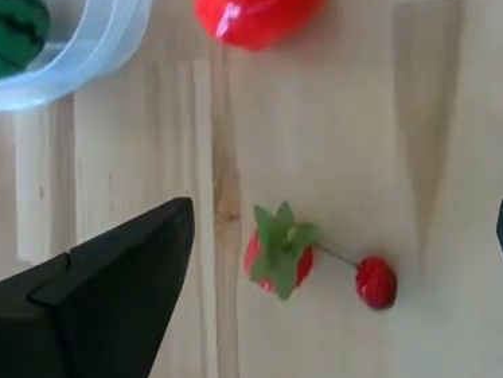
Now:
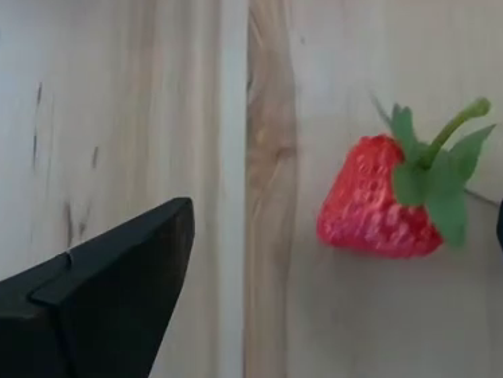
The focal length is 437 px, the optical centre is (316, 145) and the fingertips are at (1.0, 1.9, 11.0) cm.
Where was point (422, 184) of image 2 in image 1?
[275, 263]
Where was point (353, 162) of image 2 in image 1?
[253, 237]
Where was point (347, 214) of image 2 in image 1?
[250, 273]
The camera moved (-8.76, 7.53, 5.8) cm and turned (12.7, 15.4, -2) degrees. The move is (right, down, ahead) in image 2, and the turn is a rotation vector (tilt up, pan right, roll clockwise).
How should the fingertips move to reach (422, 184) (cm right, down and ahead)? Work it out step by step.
In image 1: (275, 263)
Lens distortion: small
Without the rotation = (275, 263) rotated by (-12.7, -15.4, 2) degrees = (133, 385)
Disparity in x = 133 − 422 = -289 px
Pixels from centre = 133 − 316 = -183 px
Depth = (focal length × move right − pixels from centre × move ahead) ÷ disparity = (437 × (-8.76) − (-183) × 5.8) ÷ (-289) = (-3828.12 − (-1061.4)) ÷ (-289) = -2766.72 ÷ (-289) = 9.6 cm
Right of the camera = (x − centre x) × depth ÷ focal length = (422 − 316) × 9.6 ÷ 437 = 2.3 cm
Down from the camera = (y − centre y) × depth ÷ focal length = (184 − 145) × 9.6 ÷ 437 = 0.9 cm
From the fingertips = (right, down, depth) − fingertips = (2.3, 0.9, 9.6) − (1.0, 1.9, 11.0) = (1.3, -1.0, -1.4) cm
Between the fingers? maybe
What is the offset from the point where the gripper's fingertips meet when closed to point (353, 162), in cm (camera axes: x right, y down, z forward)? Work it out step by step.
In image 1: (253, 237)
Lens distortion: small
Without the rotation = (253, 237) rotated by (-12.7, -15.4, 2) degrees = (108, 354)
Disparity in x = 108 − 353 = -245 px
Pixels from centre = 108 − 316 = -208 px
Depth = (focal length × move right − pixels from centre × move ahead) ÷ disparity = (437 × (-8.76) − (-208) × 5.8) ÷ (-245) = (-3828.12 − (-1206.4)) ÷ (-245) = -2621.72 ÷ (-245) = 10.7 cm
Right of the camera = (x − centre x) × depth ÷ focal length = (353 − 316) × 10.7 ÷ 437 = 0.9 cm
Down from the camera = (y − centre y) × depth ÷ focal length = (162 − 145) × 10.7 ÷ 437 = 0.4 cm
From the fingertips = (right, down, depth) − fingertips = (0.9, 0.4, 10.7) − (1.0, 1.9, 11.0) = (-0.1, -1.5, -0.3) cm
Between the fingers? maybe
